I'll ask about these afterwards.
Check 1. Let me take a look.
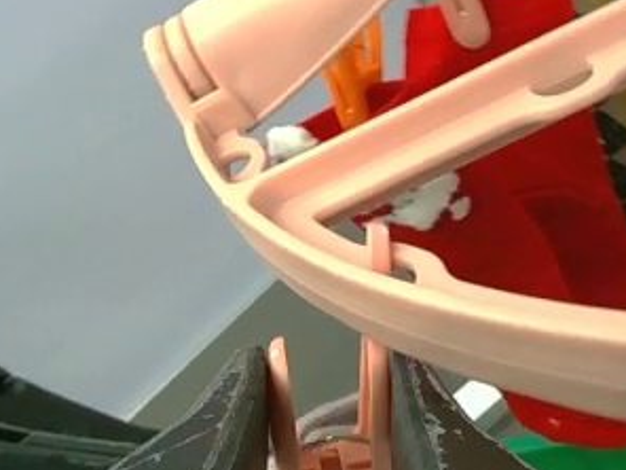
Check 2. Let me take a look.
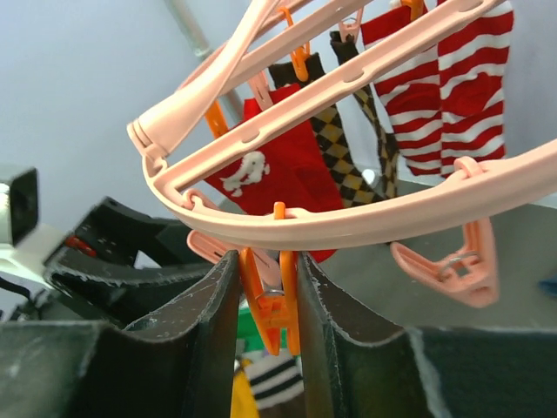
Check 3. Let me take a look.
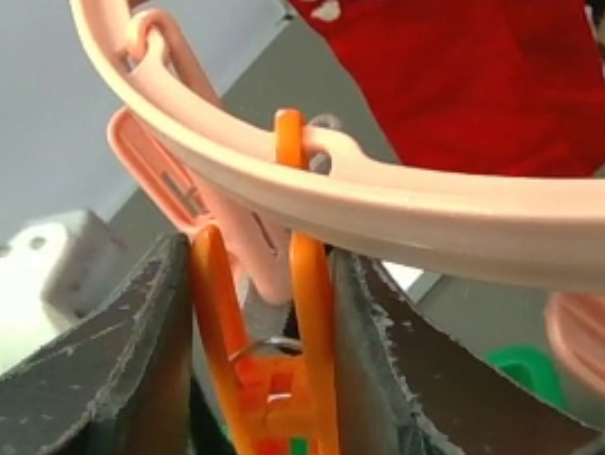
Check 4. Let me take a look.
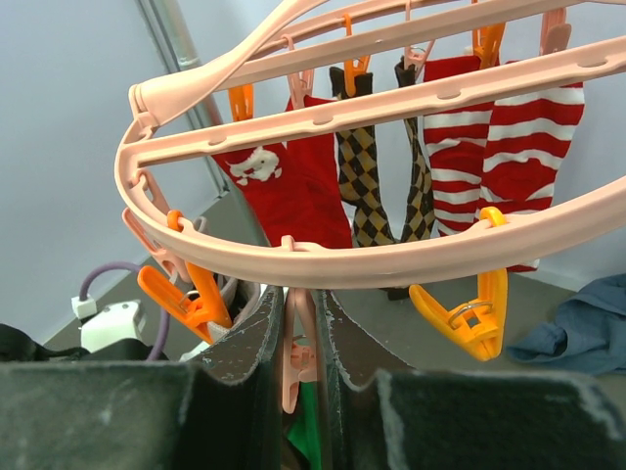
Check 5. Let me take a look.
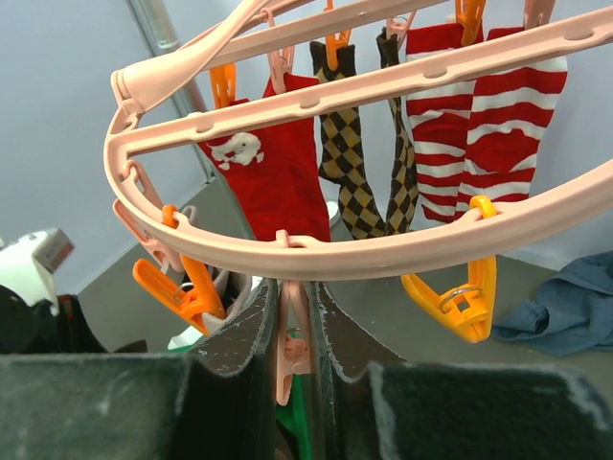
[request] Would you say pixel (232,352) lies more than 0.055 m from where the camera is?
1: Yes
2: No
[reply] 1
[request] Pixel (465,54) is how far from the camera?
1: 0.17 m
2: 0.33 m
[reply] 1
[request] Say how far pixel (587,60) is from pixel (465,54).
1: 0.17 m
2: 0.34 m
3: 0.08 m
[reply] 2
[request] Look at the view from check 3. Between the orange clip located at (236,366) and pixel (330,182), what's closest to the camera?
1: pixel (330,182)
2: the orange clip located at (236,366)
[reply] 1
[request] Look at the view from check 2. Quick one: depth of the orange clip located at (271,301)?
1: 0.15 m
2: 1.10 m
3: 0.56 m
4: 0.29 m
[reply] 1
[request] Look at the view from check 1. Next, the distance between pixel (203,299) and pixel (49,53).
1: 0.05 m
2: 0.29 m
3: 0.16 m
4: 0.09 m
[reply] 2
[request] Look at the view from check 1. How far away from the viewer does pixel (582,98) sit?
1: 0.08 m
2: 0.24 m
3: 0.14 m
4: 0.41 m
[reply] 3
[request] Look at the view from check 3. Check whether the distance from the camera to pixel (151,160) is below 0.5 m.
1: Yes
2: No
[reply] 1
